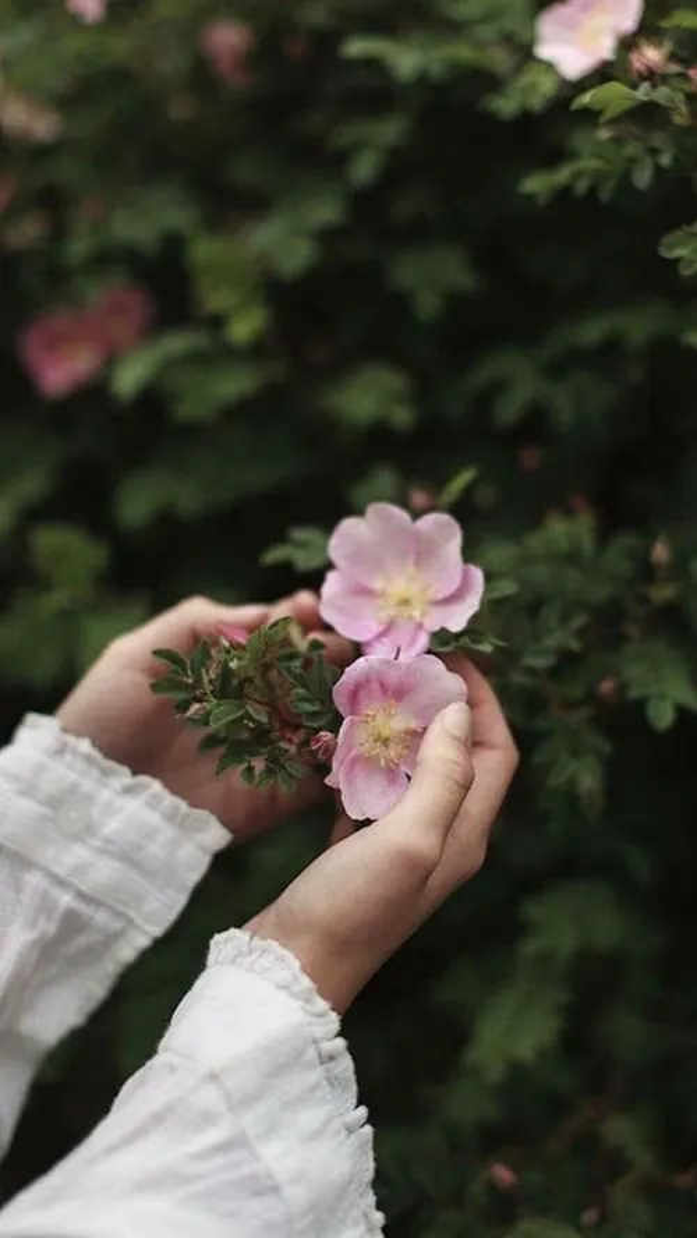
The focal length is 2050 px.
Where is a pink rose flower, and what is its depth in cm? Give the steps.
Pixel: (385, 728)
Endpoints: (349, 816), (423, 654)
Size in the image = √((423 − 349)² + (816 − 654)²) = 178 px
True size ≈ 6.1 cm
Distance from the camera = focal length × true size / size in the image = 2050 × 6.1 / 178 = 70.3 cm
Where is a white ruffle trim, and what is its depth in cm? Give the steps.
Pixel: (120, 778)
Endpoints: (23, 722), (226, 842)
Size in the image = √((226 − 23)² + (842 − 722)²) = 236 px
True size ≈ 9.5 cm
Distance from the camera = focal length × true size / size in the image = 2050 × 9.5 / 236 = 82.5 cm
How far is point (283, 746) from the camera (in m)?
0.71
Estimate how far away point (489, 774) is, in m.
0.76
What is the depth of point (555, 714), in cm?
82.6
